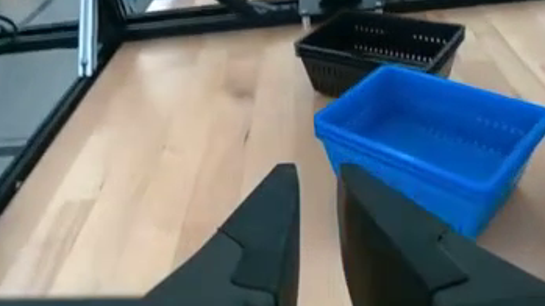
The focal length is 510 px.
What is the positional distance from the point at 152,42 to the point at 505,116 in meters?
0.55

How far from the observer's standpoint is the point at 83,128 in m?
0.60

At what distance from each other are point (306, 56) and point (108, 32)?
0.38m

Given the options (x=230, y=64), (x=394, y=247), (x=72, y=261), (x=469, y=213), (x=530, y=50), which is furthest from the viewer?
(x=230, y=64)

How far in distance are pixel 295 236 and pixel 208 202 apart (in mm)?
388

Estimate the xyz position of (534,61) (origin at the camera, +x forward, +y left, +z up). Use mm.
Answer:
(579, -308, 107)

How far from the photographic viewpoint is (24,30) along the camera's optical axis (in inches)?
33.05

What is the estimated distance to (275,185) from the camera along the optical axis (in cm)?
9.2

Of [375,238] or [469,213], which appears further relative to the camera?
[469,213]

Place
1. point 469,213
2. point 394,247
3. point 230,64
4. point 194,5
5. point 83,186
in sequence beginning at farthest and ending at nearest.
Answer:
point 194,5
point 230,64
point 83,186
point 469,213
point 394,247

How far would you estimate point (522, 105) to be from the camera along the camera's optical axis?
39.3cm

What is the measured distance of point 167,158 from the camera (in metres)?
0.52

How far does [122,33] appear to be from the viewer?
2.594 ft

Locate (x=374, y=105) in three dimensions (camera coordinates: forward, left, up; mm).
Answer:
(467, -94, 45)

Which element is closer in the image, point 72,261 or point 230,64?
point 72,261

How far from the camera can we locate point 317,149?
0.50 meters

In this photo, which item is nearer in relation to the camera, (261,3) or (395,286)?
(395,286)

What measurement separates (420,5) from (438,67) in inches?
10.94

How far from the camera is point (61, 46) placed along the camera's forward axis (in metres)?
0.80

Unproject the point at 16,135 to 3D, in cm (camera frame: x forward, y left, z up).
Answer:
(211.8, 107.7, 7.8)

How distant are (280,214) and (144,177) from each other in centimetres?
44.6

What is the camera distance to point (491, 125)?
0.42 metres

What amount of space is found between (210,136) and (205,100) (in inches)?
3.16
